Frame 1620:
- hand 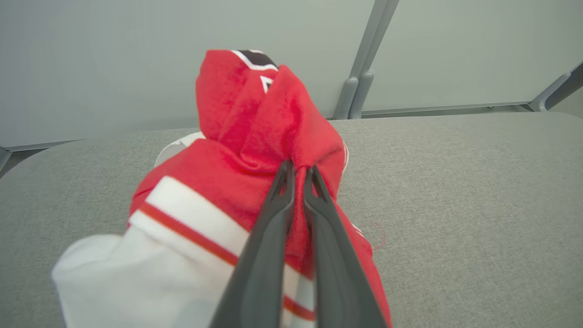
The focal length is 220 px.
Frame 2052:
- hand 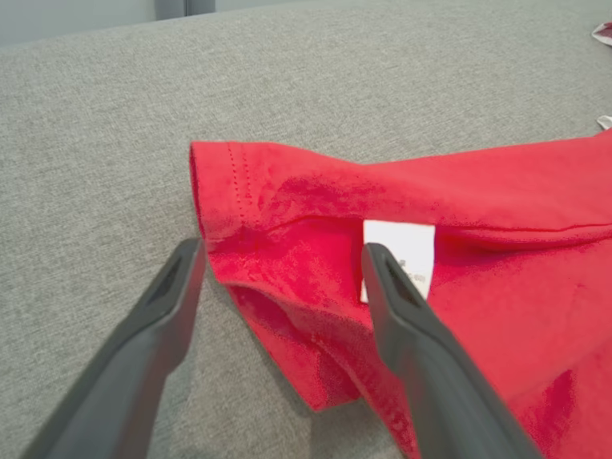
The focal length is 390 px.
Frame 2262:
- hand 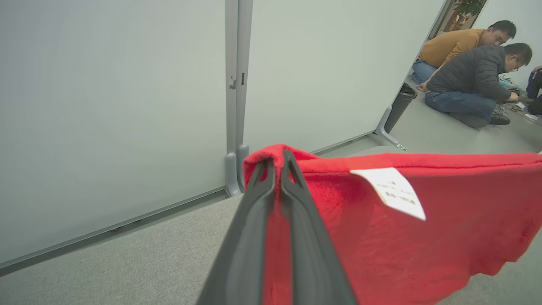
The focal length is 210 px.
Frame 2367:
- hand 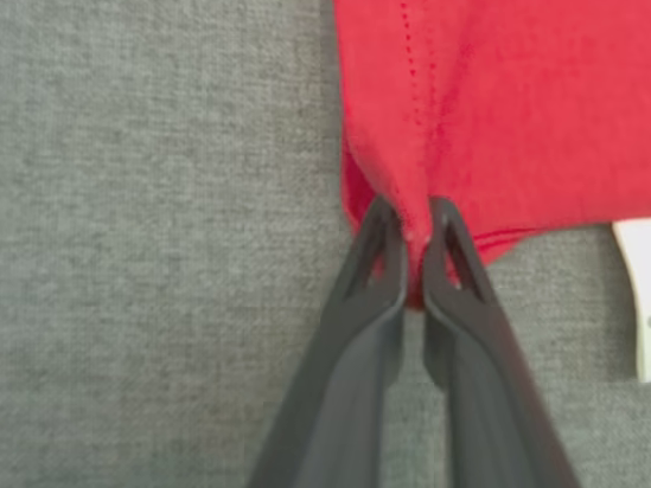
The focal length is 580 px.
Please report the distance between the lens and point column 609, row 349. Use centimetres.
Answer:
10.7 centimetres
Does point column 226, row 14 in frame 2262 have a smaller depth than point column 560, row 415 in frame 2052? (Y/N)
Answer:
N
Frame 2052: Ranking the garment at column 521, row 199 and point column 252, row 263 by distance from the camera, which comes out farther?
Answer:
the garment at column 521, row 199
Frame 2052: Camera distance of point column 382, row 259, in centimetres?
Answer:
9.6 centimetres
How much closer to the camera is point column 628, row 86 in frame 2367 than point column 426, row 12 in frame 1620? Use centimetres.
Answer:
38.2 centimetres
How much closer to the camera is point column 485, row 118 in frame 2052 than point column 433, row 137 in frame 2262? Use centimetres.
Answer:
108.7 centimetres
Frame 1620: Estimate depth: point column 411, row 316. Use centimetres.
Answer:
18.0 centimetres
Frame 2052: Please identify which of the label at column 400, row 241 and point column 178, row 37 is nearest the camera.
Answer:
the label at column 400, row 241
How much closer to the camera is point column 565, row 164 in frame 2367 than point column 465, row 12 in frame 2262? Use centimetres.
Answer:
220.8 centimetres
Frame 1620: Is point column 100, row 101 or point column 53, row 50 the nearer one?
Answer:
point column 53, row 50
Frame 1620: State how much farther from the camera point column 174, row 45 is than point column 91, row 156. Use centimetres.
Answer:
17.2 centimetres
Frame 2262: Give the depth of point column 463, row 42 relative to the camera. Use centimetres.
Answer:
164.1 centimetres
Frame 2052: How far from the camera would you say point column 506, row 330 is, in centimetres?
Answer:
14.1 centimetres
